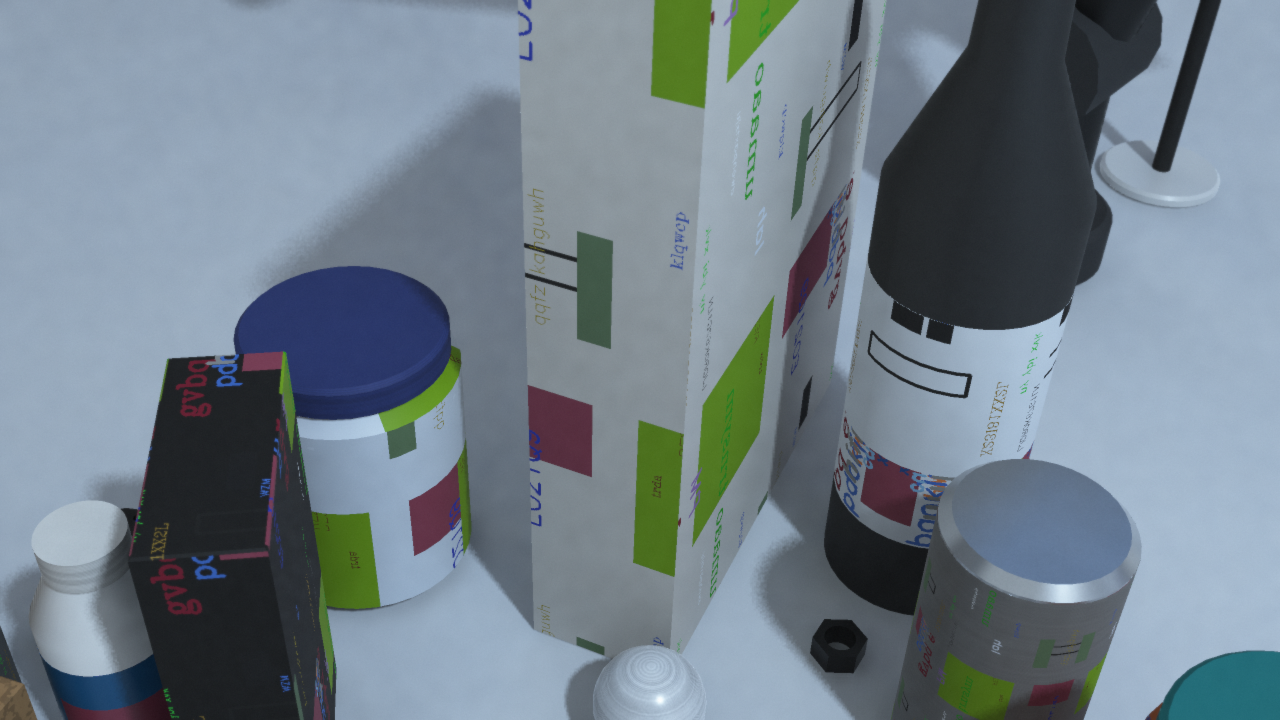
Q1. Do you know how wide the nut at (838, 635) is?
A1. 0.022 m

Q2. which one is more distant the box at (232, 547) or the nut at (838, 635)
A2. the nut

